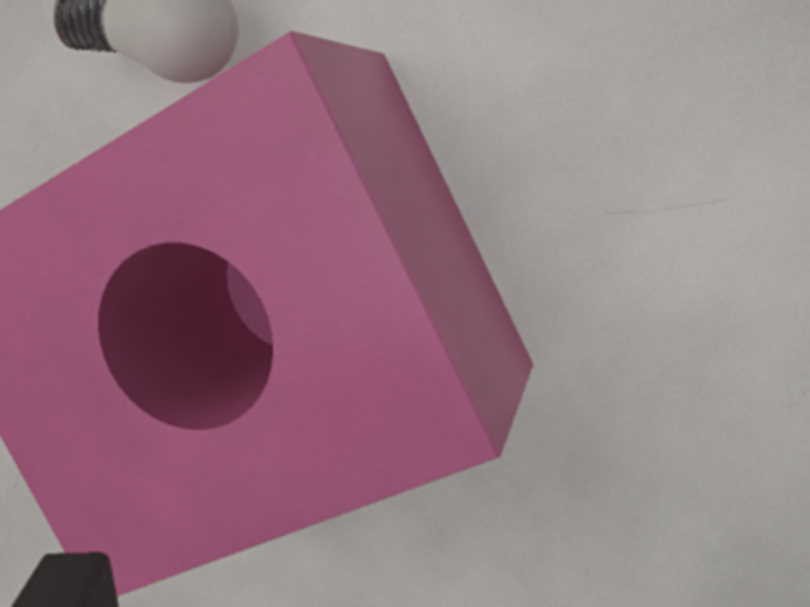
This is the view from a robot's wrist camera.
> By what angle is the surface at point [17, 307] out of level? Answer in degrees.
about 0°
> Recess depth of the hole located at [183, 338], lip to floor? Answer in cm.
about 6 cm
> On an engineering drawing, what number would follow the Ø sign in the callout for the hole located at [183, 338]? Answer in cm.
about 4 cm
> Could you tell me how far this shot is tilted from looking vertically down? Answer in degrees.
about 20°
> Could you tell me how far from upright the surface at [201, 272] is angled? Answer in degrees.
about 0°
